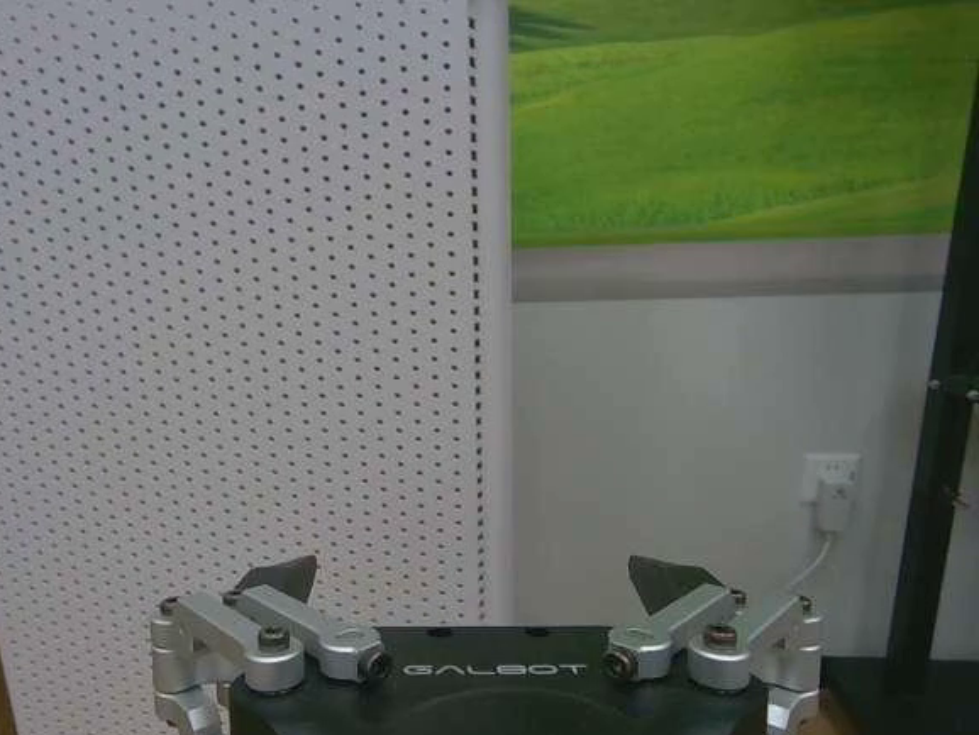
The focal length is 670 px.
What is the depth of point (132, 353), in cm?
61.5
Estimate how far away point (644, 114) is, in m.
0.987
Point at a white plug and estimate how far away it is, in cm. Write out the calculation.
Pixel: (834, 503)
Edge pixels: (835, 476), (835, 532)
Size in the image = 532 - 476 = 56 px
Actual size: about 9.2 cm
Depth = focal length * actual size / size in the image = 670 * 9.2 / 56 = 110.1 cm
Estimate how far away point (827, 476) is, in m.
1.081
